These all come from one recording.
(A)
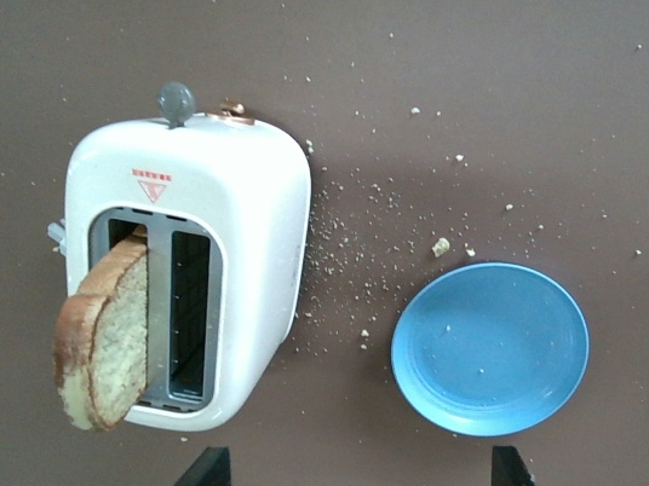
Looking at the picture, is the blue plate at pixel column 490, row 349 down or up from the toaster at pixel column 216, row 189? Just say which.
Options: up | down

down

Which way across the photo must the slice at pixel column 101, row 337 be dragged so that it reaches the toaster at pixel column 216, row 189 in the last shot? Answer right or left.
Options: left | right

right

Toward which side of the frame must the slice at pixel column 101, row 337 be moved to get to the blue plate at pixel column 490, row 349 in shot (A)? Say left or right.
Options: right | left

right

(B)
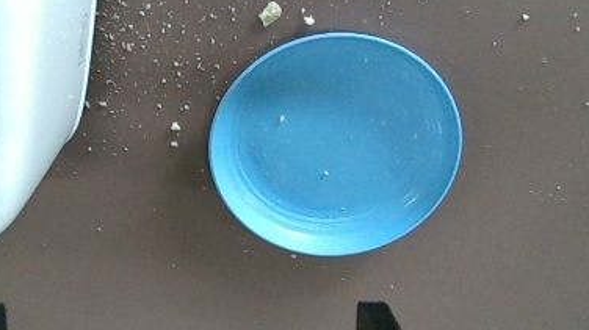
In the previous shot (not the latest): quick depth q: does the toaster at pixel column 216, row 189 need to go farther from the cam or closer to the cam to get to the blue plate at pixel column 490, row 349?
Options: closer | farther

farther

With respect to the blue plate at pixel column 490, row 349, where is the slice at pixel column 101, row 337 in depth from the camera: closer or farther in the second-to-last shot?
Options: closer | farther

closer

